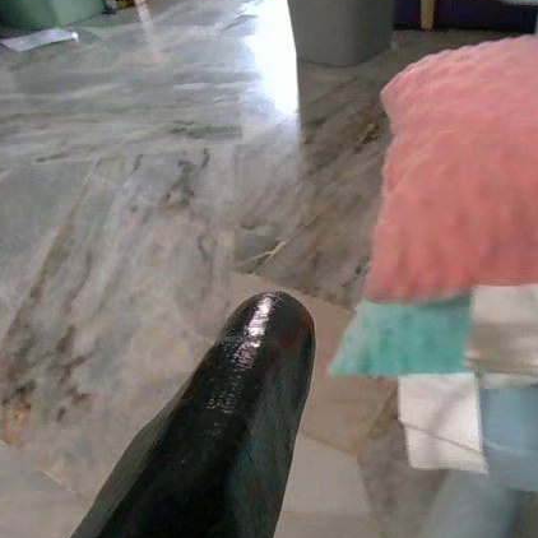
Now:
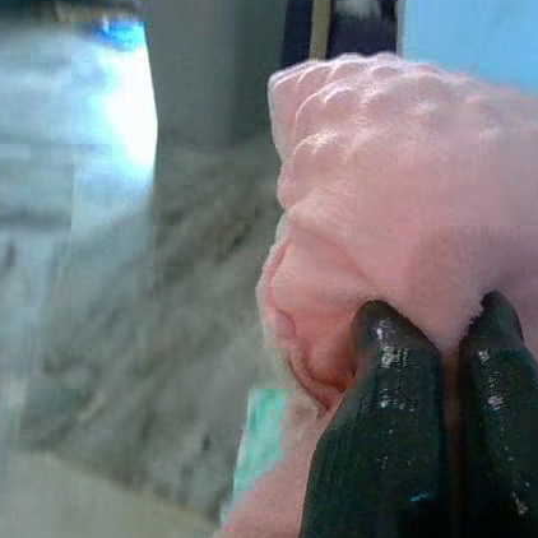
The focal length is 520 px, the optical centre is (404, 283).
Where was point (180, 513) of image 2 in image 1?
[344, 309]
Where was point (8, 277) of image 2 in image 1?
[207, 170]
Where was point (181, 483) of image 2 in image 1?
[342, 292]
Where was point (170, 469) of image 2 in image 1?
[334, 284]
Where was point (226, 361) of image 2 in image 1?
[368, 219]
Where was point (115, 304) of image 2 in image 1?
[282, 184]
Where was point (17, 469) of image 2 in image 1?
[236, 282]
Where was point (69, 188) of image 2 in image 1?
[237, 108]
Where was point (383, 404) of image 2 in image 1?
on the gripper
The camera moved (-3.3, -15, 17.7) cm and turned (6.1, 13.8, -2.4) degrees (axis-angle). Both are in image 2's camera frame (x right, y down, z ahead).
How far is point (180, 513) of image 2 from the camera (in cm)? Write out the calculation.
Same point in image 1: (344, 309)
Lens distortion: small
Corrected for the turn = (344, 309) rotated by (-6.1, -13.8, 2.4) degrees = (207, 363)
Shift in y = 363 − 513 = -150 px
Pixels from centre = 363 − 283 = 80 px
Depth = (focal length × move down − pixels from centre × move ahead) / shift = (520 × (-15) − 80 × 17.7) / (-150) = (-7800 − 1416) / (-150) = -9216 / (-150) = 61.4 cm
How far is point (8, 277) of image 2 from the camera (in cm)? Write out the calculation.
Same point in image 1: (207, 170)
Lens distortion: small
Corrected for the turn = (207, 170) rotated by (-6.1, -13.8, 2.4) degrees = (56, 204)
Shift in y = 204 − 277 = -73 px
Pixels from centre = 204 − 283 = -79 px
Depth = (focal length × move down − pixels from centre × move ahead) / shift = (520 × (-15) − (-79) × 17.7) / (-73) = (-7800 − (-1398.3)) / (-73) = -6401.7 / (-73) = 87.7 cm
